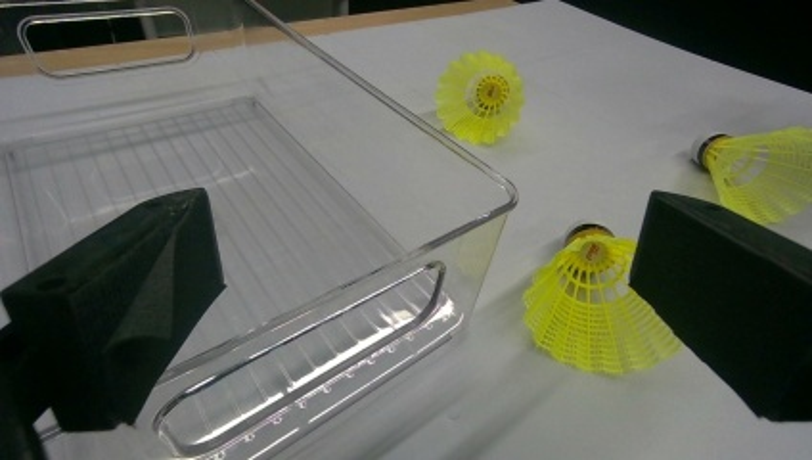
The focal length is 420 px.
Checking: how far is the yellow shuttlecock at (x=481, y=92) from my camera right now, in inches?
around 12.2in
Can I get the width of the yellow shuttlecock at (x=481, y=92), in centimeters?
around 6.1cm
